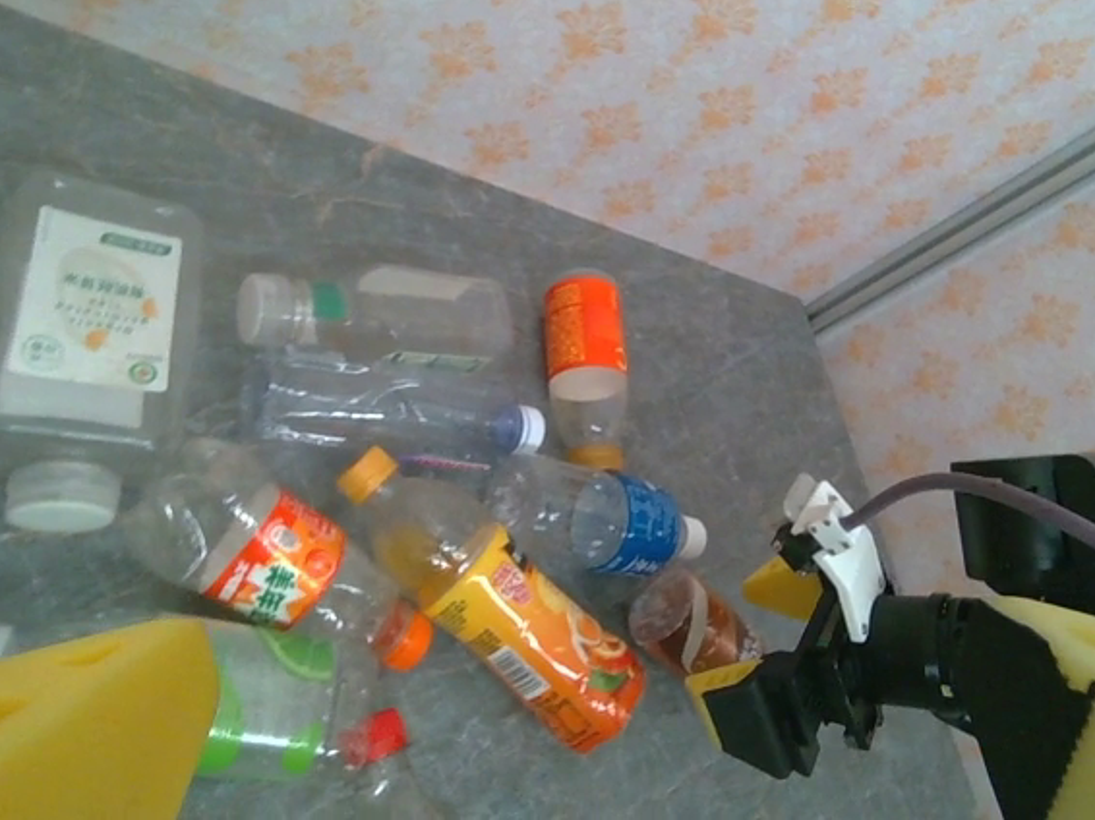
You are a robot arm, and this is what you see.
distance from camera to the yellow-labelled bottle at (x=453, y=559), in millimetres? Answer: 395 millimetres
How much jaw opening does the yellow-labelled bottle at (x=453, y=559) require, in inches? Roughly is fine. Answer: 2 inches
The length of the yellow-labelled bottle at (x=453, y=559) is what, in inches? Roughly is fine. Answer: 8 inches
